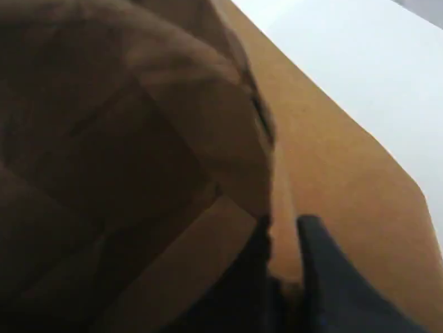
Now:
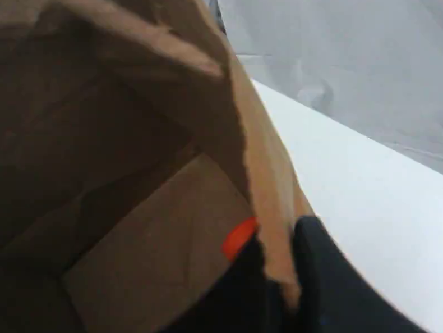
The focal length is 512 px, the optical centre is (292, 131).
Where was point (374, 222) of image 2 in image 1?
[420, 119]
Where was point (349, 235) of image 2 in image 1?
[388, 130]
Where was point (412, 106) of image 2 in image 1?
out of view
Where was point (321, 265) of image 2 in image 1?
on the gripper
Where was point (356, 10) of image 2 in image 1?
out of view
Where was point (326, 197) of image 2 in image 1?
[369, 87]
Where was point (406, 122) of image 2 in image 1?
out of view
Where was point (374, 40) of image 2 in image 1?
out of view
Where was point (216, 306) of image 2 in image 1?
on the gripper
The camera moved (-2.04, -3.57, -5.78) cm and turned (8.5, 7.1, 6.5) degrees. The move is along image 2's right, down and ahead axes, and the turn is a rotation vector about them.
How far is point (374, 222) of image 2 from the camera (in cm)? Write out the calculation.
Match in image 1: (420, 119)
Lens distortion: small
Without the rotation = (420, 119) rotated by (-8.5, -7.1, -6.5) degrees = (357, 184)
Parallax in y = 184 - 222 = -38 px
Pixels from centre = 184 - 131 = 53 px
Depth = (focal length × move down - pixels from centre × move ahead) / parallax = (512 × (-3.57) - 53 × (-5.78)) / (-38) = (-1827.84 - (-306.34)) / (-38) = -1521.5 / (-38) = 40.0 cm
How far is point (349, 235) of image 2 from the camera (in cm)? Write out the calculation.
Match in image 1: (388, 130)
Lens distortion: small
Without the rotation = (388, 130) rotated by (-8.5, -7.1, -6.5) degrees = (328, 199)
Parallax in y = 199 - 235 = -36 px
Pixels from centre = 199 - 131 = 68 px
Depth = (focal length × move down - pixels from centre × move ahead) / parallax = (512 × (-3.57) - 68 × (-5.78)) / (-36) = (-1827.84 - (-393.04)) / (-36) = -1434.8 / (-36) = 39.9 cm
